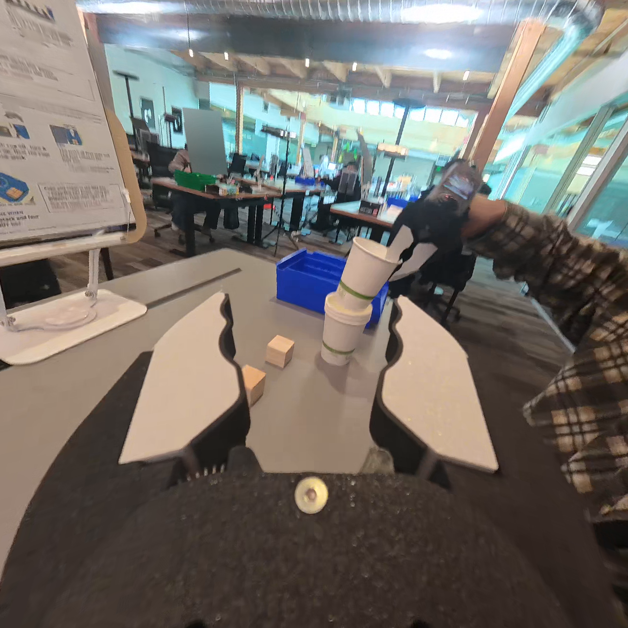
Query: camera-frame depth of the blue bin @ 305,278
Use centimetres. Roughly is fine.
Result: Depth: 67 cm.
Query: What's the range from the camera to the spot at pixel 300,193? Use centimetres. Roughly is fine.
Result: 377 cm.
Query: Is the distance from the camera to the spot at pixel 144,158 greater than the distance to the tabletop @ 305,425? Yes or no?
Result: yes
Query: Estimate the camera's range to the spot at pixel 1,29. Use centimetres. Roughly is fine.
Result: I'd say 33 cm.
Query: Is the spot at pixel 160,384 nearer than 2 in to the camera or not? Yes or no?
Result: no
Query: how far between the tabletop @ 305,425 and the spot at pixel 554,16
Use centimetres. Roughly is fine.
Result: It's about 423 cm.
